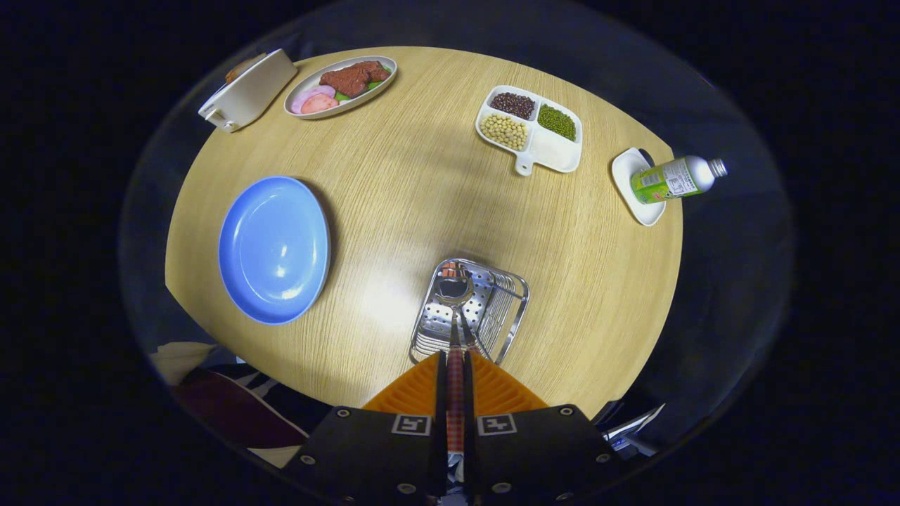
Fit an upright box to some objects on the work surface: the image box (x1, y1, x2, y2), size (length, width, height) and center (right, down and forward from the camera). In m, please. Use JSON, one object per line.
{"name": "white divided tray", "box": [475, 85, 582, 176], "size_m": [0.192, 0.159, 0.020], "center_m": [0.115, -0.206, 0.271]}

